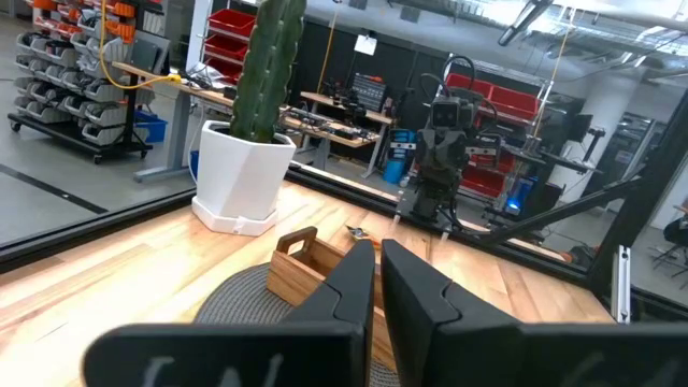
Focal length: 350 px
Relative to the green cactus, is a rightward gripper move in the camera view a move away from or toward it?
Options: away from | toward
away from
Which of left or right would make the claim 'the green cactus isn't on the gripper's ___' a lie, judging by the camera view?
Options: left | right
left
